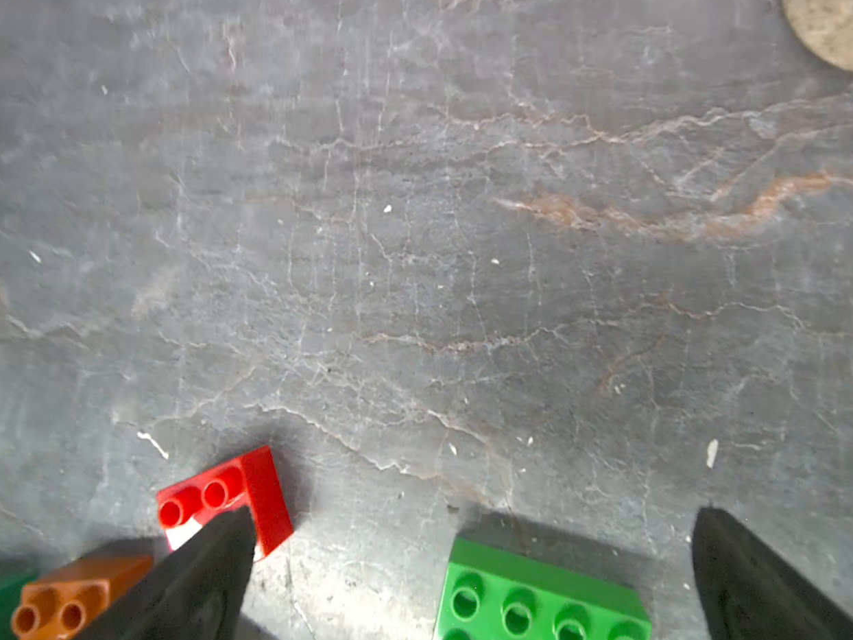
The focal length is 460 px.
Q1. How far is it from the fingertips to the small red square near 217,490? A rough figure will do.
A1. Approximately 107 mm

Q2. How big is the gap between the gripper tips and the lone green brick near 538,608? A rough figure will do.
A2. Approximately 69 mm

